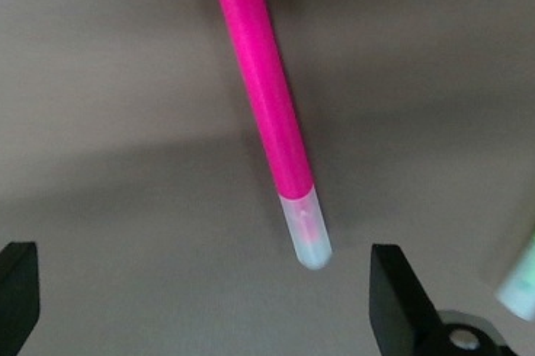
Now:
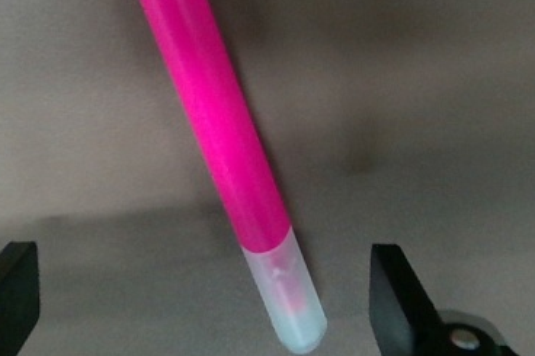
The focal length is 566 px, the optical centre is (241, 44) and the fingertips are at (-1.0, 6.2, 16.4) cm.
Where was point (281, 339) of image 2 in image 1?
[300, 259]
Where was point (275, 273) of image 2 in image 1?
[301, 214]
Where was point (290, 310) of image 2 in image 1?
[308, 239]
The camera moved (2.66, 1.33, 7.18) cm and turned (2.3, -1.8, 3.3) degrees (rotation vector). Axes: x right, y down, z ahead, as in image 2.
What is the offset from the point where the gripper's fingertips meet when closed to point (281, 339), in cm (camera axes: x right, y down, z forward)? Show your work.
Same point in image 1: (300, 259)
Lens distortion: small
With the camera's turn undone = (300, 259) rotated by (-2.3, 1.8, -3.3) degrees = (332, 282)
Parallax in y = 282 - 339 = -57 px
Pixels from centre = 282 - 44 = 238 px
Depth = (focal length × move down - pixels from centre × move ahead) / parallax = (566 × 1.33 - 238 × 7.18) / (-57) = (752.78 - 1708.84) / (-57) = -956.06 / (-57) = 16.8 cm
Right of the camera = (x - centre x) × depth / focal length = (281 - 241) × 16.8 / 566 = 1.2 cm
Down from the camera = (y - centre y) × depth / focal length = (339 - 44) × 16.8 / 566 = 8.8 cm
Offset = (right, down, depth) - fingertips = (1.2, 8.8, 16.8) - (-1.0, 6.2, 16.4) = (2.2, 2.6, 0.4) cm
Between the fingers? no
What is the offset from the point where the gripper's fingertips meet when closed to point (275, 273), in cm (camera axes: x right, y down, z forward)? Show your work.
Same point in image 1: (301, 214)
Lens distortion: small
With the camera's turn undone = (301, 214) rotated by (-2.3, 1.8, -3.3) degrees = (330, 235)
Parallax in x = 330 - 275 = 55 px
Pixels from centre = 330 - 241 = 89 px
Depth = (focal length × move right - pixels from centre × move ahead) / parallax = (566 × 2.66 - 89 × 7.18) / 55 = (1505.56 - 639.02) / 55 = 866.54 / 55 = 15.8 cm
Right of the camera = (x - centre x) × depth / focal length = (275 - 241) × 15.8 / 566 = 0.9 cm
Down from the camera = (y - centre y) × depth / focal length = (273 - 44) × 15.8 / 566 = 6.4 cm
Offset = (right, down, depth) - fingertips = (0.9, 6.4, 15.8) - (-1.0, 6.2, 16.4) = (1.9, 0.2, -0.6) cm
Between the fingers? yes
